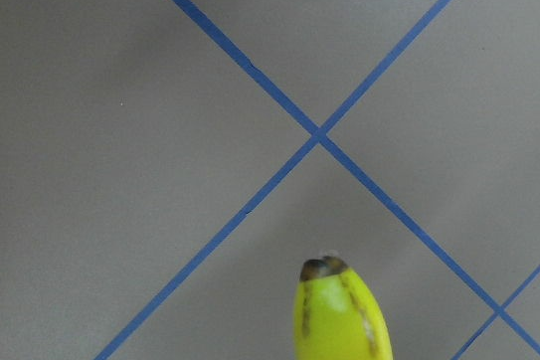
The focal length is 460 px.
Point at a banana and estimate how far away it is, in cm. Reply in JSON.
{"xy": [339, 320], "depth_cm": 14.6}
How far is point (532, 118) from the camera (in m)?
0.54
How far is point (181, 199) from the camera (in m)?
0.42
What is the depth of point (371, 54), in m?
0.44
